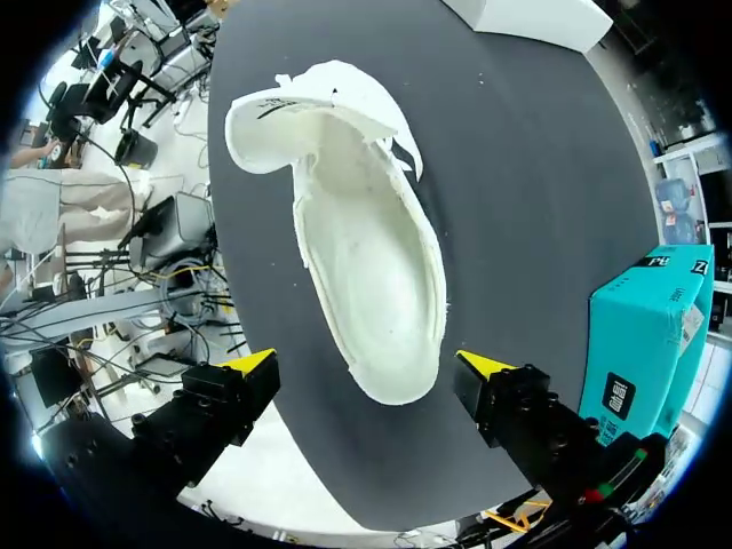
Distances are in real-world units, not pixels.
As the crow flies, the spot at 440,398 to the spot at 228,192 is 329 millimetres.
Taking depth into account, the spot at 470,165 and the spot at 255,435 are 1618 millimetres apart.
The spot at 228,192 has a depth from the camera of 232 millimetres.
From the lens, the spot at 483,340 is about 221 millimetres away.
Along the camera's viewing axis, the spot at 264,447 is 1099 millimetres out.
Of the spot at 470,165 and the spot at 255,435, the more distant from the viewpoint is the spot at 255,435.
